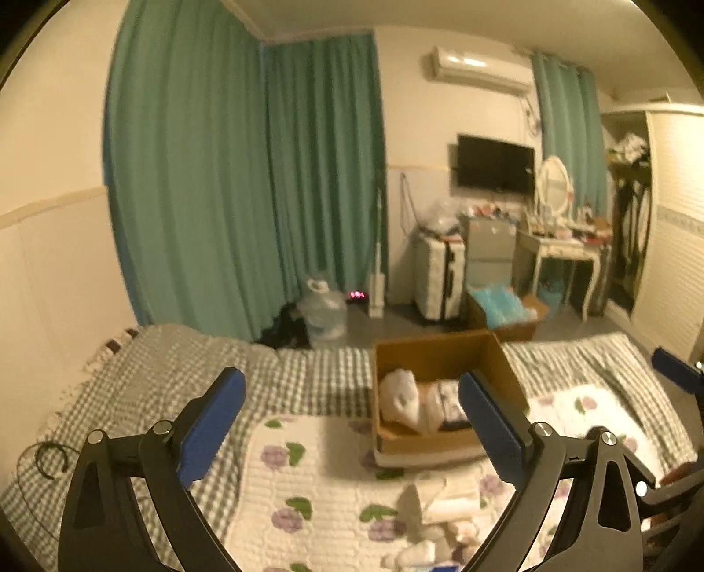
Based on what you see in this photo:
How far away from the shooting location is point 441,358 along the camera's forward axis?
0.466 meters

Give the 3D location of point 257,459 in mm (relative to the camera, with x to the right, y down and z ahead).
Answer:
(-146, 260, 359)

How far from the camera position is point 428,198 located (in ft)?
6.478

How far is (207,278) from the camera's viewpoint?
4.027ft

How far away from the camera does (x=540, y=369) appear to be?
1.616ft

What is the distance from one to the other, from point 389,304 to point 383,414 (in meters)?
1.935

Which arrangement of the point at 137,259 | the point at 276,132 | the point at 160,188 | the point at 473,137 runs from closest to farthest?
the point at 137,259 < the point at 160,188 < the point at 473,137 < the point at 276,132

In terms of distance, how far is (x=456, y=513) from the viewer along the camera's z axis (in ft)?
0.797

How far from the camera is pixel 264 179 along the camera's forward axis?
1.855 metres

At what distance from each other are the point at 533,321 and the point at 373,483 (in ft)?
5.004

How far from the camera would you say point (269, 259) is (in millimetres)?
2011

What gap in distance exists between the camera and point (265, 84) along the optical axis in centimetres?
163.9

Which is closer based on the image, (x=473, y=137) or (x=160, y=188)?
(x=160, y=188)

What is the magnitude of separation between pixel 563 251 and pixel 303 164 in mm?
2158

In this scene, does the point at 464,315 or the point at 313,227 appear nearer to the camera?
the point at 464,315

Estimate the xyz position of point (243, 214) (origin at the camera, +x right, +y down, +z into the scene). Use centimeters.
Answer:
(-66.7, -52.1, 157.9)

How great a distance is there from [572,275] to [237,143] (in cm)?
295.9

